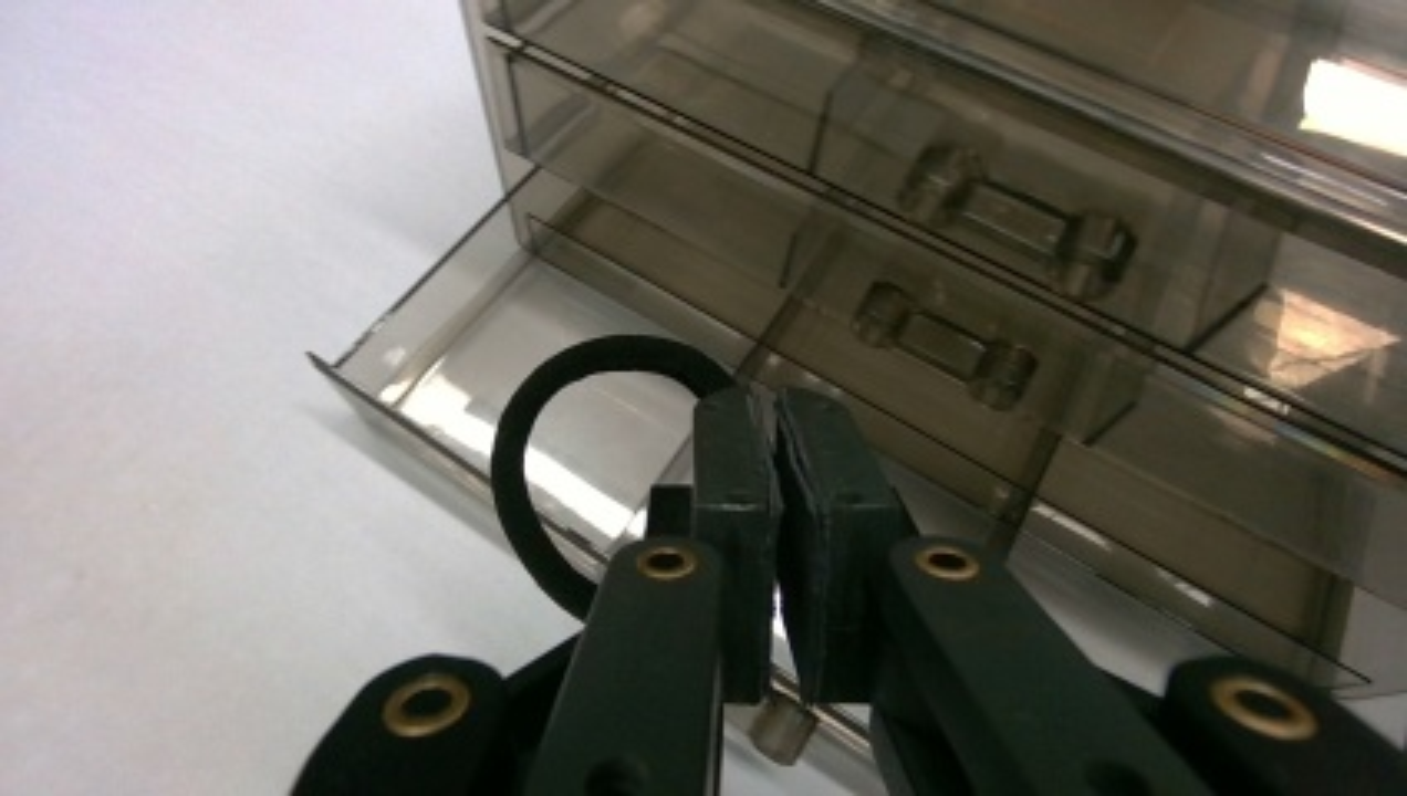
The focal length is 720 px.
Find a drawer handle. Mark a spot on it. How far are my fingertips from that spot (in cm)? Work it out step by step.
Where the fingertips would meet: pixel (759, 439), depth ≈ 11.2 cm
Drawer handle: pixel (1083, 240), depth ≈ 10.6 cm
Ahead = object depth - fingertip depth = 10.6 - 11.2 = -0.6 cm
Right of the fingertips ≈ 4.7 cm
Down from the fingertips ≈ -3.0 cm
Total distance = √(ahead² + right² + down²) = √((-0.6)² + 4.7² + (-3.0)²) = 5.6 cm
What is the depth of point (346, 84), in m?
0.245
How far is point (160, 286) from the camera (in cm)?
20.1
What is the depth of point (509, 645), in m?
0.159
